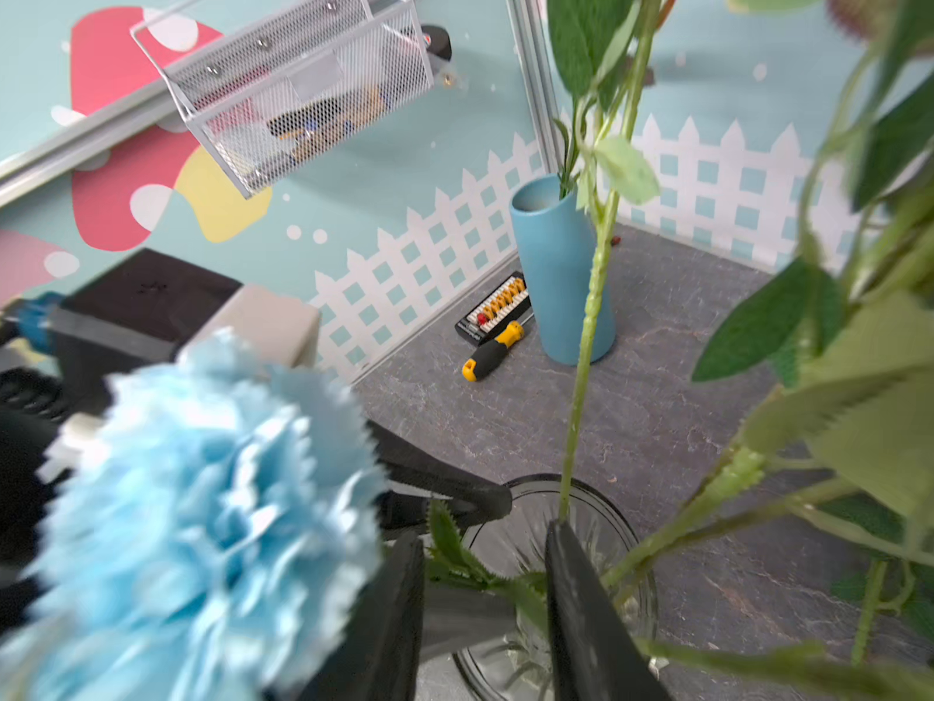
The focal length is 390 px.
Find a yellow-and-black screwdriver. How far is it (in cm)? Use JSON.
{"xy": [488, 356], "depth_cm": 55.3}
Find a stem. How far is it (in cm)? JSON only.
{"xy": [877, 571], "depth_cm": 27.7}
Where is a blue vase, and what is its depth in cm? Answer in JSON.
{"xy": [554, 232], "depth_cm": 40.0}
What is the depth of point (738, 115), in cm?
47.6
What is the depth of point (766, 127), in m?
0.46
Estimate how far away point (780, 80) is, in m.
0.42
